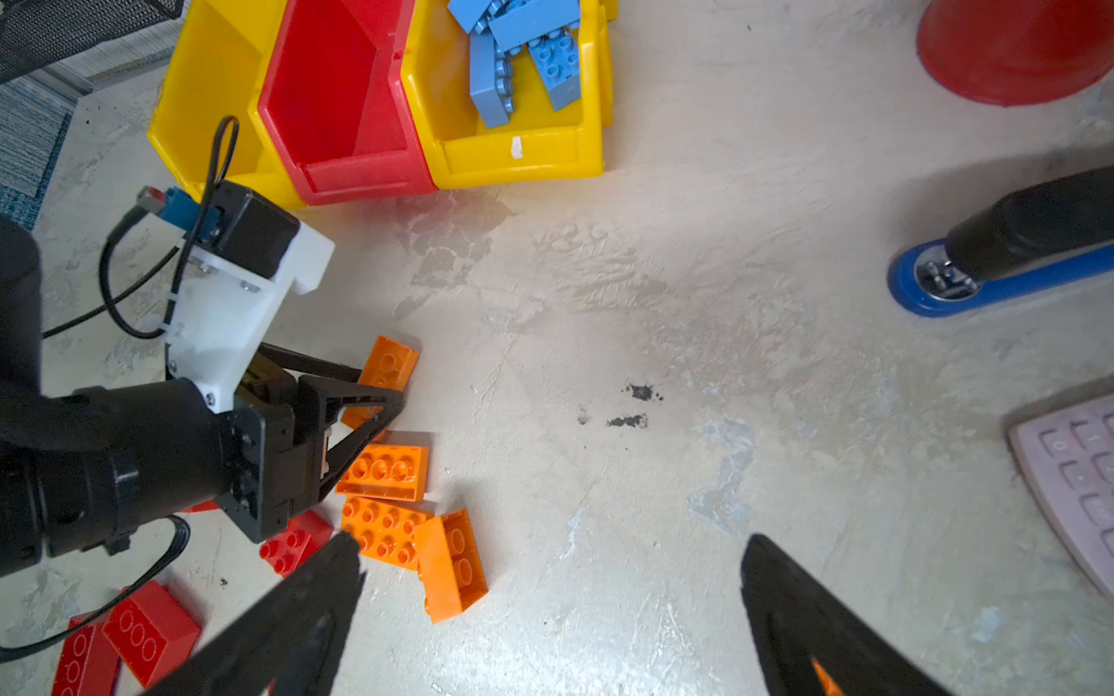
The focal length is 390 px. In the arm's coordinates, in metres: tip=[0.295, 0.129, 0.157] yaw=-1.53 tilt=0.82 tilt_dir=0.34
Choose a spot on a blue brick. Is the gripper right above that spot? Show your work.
Blue brick: pixel (489, 66)
Spot straight below the gripper: (621, 512)
Offset right in the image ≈ -0.072 m
Offset up in the image ≈ 0.281 m
Image right, in the arm's axes = (cos(yaw), sin(yaw)) = (cos(-1.53), sin(-1.53)) = (0.041, -0.999)
Image up, in the arm's axes = (-sin(yaw), cos(yaw)) = (0.999, 0.041)
Move = offset right · image right + offset up · image up = -0.072 · (0.041, -0.999) + 0.281 · (0.999, 0.041) = (0.278, 0.083) m
New position = tip + move = (0.295, 0.129) + (0.278, 0.083) = (0.573, 0.212) m
Length of the move = √(0.278² + 0.083²) = 0.290 m
Lined up (within 0.02 m)? 0.290 ≥ 0.02, so no
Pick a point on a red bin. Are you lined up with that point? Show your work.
Red bin: pixel (334, 109)
Spot straight below the gripper: (621, 512)
Offset right in the image ≈ -0.218 m
Offset up in the image ≈ 0.295 m
Image right, in the arm's axes = (cos(yaw), sin(yaw)) = (cos(-1.53), sin(-1.53)) = (0.041, -0.999)
Image up, in the arm's axes = (-sin(yaw), cos(yaw)) = (0.999, 0.041)
Move = offset right · image right + offset up · image up = -0.218 · (0.041, -0.999) + 0.295 · (0.999, 0.041) = (0.286, 0.230) m
New position = tip + move = (0.295, 0.129) + (0.286, 0.230) = (0.581, 0.359) m
Length of the move = √(0.286² + 0.230²) = 0.367 m
Lined up (within 0.02 m)? 0.367 ≥ 0.02, so no
